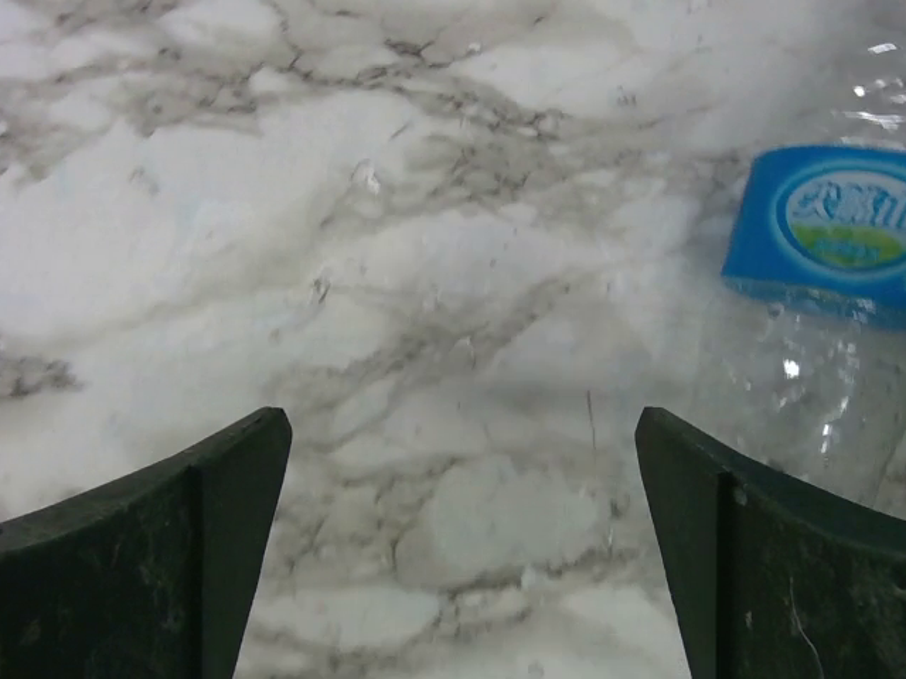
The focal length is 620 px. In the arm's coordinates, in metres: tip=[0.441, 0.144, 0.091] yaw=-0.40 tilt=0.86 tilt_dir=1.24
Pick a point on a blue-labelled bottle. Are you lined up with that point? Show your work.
Blue-labelled bottle: at (868, 198)
Spot straight below the gripper: (484, 388)
Gap right in the picture ≈ 0.110 m
Gap up in the picture ≈ 0.056 m
Picture right, in the arm's axes = (cos(yaw), sin(yaw)) = (cos(-0.40), sin(-0.40)) = (0.921, -0.389)
Picture up, in the arm's axes = (-sin(yaw), cos(yaw)) = (0.389, 0.921)
Move = gap right × picture right + gap up × picture up = 0.110 × (0.921, -0.389) + 0.056 × (0.389, 0.921) = (0.123, 0.009) m
New position = tip + move = (0.441, 0.144) + (0.123, 0.009) = (0.564, 0.153) m
Distance to move = √(0.123² + 0.009²) = 0.123 m
Lined up (within 0.02 m)? 0.123 ≥ 0.02, so no
